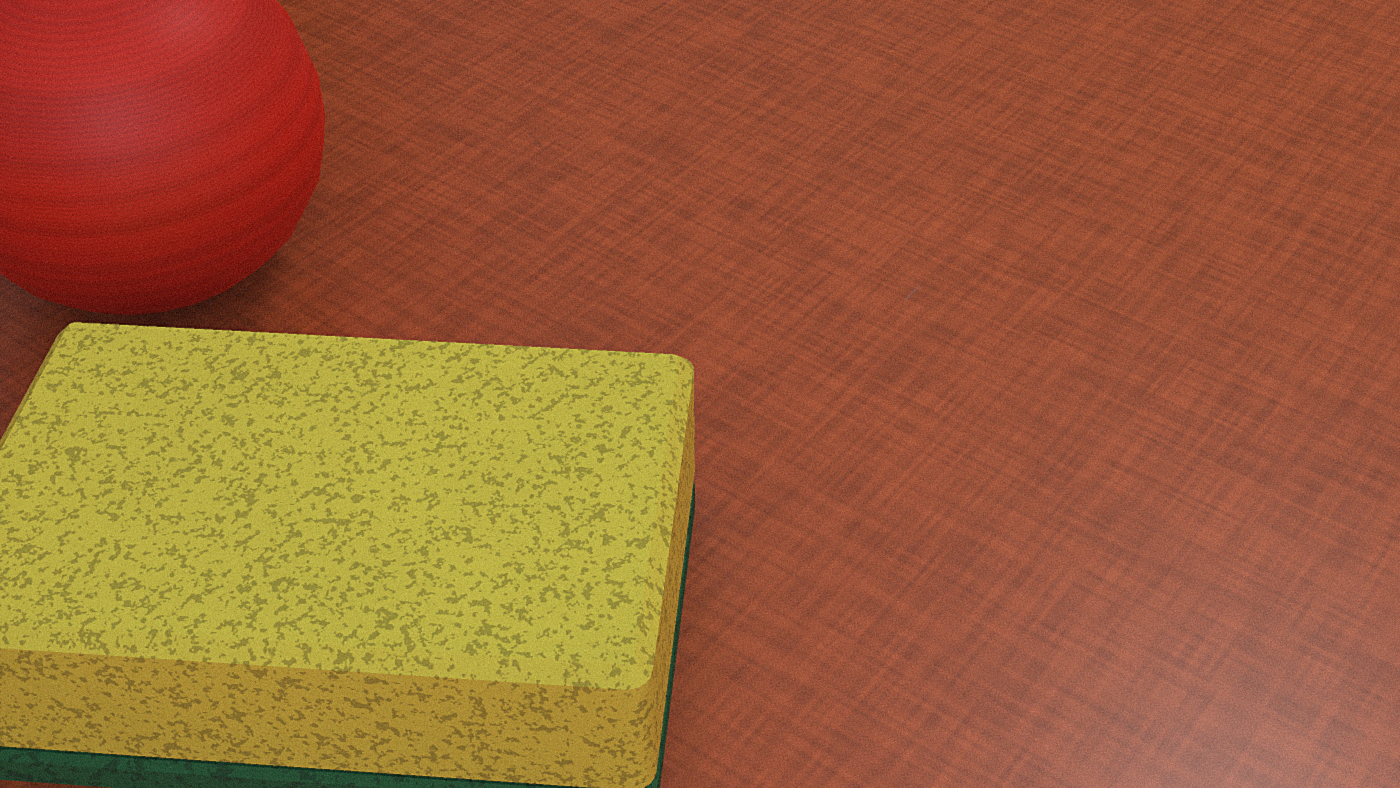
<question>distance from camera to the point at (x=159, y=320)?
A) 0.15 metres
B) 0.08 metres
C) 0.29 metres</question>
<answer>C) 0.29 metres</answer>
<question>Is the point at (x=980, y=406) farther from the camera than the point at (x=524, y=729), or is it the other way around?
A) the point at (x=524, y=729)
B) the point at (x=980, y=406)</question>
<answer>B) the point at (x=980, y=406)</answer>
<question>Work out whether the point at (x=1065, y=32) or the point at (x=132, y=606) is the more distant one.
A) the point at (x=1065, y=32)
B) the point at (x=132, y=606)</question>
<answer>A) the point at (x=1065, y=32)</answer>
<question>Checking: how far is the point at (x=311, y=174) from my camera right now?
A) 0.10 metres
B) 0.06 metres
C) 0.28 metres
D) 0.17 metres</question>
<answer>C) 0.28 metres</answer>
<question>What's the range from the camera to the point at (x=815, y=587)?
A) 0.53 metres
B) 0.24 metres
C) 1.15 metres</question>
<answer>B) 0.24 metres</answer>
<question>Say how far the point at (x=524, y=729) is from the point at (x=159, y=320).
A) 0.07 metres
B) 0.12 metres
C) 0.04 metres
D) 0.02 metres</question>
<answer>B) 0.12 metres</answer>
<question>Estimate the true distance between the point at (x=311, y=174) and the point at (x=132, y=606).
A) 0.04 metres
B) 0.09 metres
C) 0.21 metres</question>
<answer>B) 0.09 metres</answer>
